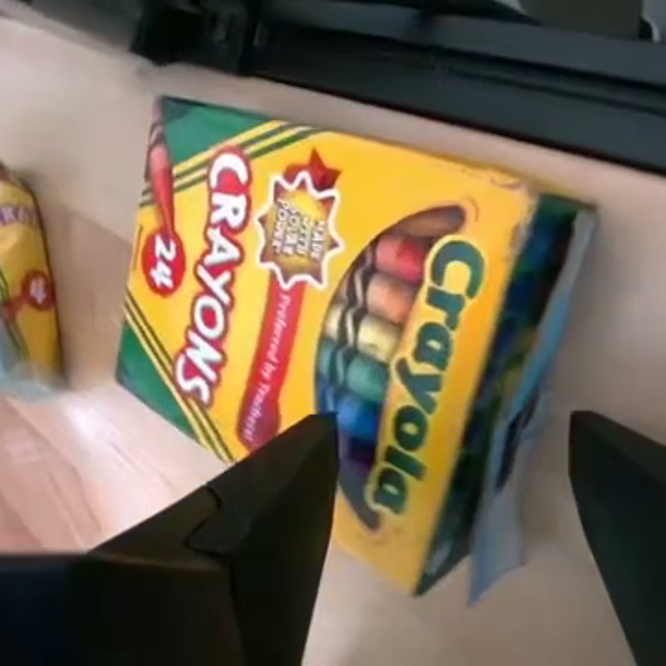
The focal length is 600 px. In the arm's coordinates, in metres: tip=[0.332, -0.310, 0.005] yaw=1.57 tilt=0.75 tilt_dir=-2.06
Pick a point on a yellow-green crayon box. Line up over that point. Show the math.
Yellow-green crayon box: pixel (343, 343)
Going straight down, the gripper lands at: (458, 443)
Gap right in the image: about -0.014 m
Gap up in the image: about 0.019 m
Image right, in the arm's axes = (cos(yaw), sin(yaw)) = (cos(1.57), sin(1.57)) = (0.001, 1.000)
Image up, in the arm's axes = (-sin(yaw), cos(yaw)) = (-1.000, 0.001)
Move = gap right * image right + gap up * image up = -0.014 * (0.001, 1.000) + 0.019 * (-1.000, 0.001) = (-0.019, -0.014) m
Target = tip + move = (0.332, -0.310) + (-0.019, -0.014) = (0.313, -0.324) m
Distance to move = sqrt((-0.019)^2 + (-0.014)^2) = 0.024 m
Lined up already (within 0.02 m)? 0.024 >= 0.02, so no
